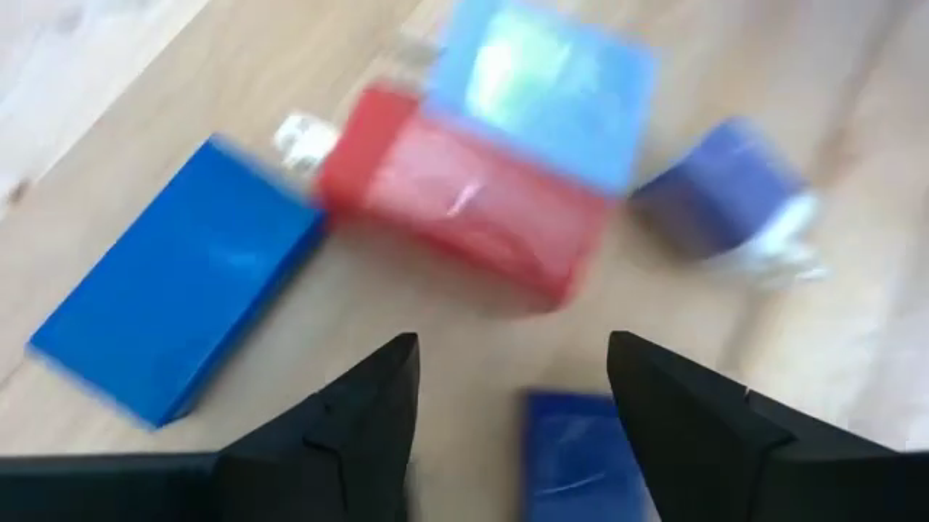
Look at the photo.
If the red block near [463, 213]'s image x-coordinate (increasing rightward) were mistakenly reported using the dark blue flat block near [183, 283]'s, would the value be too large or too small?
too small

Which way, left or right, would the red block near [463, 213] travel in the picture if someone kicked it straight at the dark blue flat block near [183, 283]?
left

